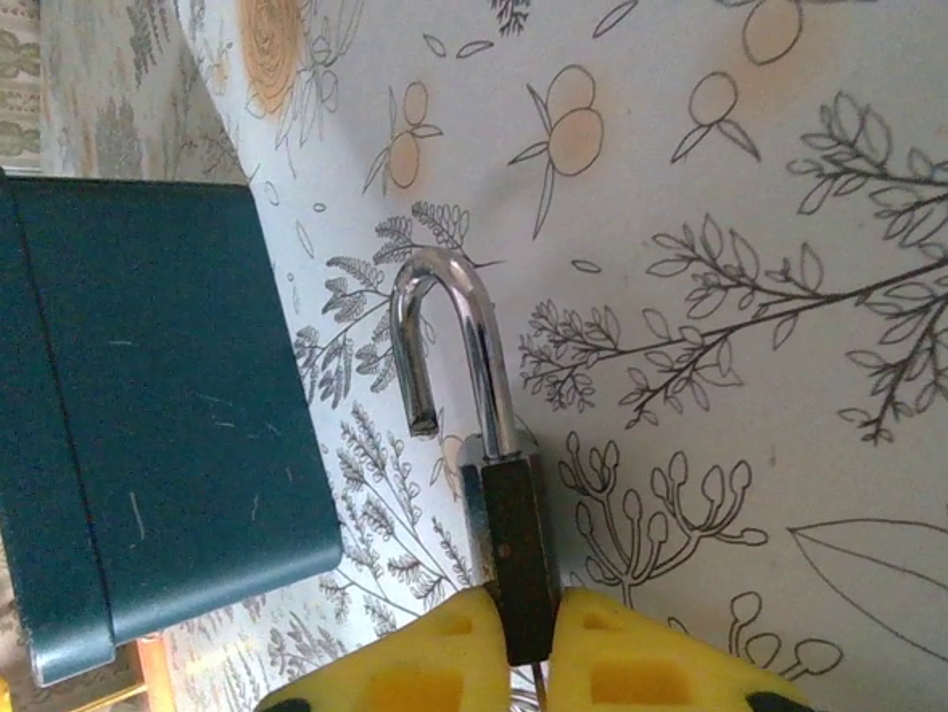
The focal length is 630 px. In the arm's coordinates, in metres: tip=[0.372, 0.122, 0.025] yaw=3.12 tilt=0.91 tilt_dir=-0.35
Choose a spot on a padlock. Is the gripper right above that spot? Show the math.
Padlock: pixel (517, 532)
Spot straight below the gripper: (597, 592)
Offset right in the picture ≈ 0.000 m
Offset up in the picture ≈ 0.015 m
Picture right, in the arm's axes = (cos(yaw), sin(yaw)) = (cos(3.12), sin(3.12)) = (-1.000, 0.022)
Picture up, in the arm's axes = (-sin(yaw), cos(yaw)) = (-0.022, -1.000)
Move = offset right × picture right + offset up × picture up = 0.000 × (-1.000, 0.022) + 0.015 × (-0.022, -1.000) = (0.000, -0.015) m
Target = tip + move = (0.372, 0.122) + (0.000, -0.015) = (0.372, 0.107) m
Distance to move = √(0.000² + (-0.015)²) = 0.015 m
Lined up (within 0.02 m)? 0.015 < 0.02, so yes
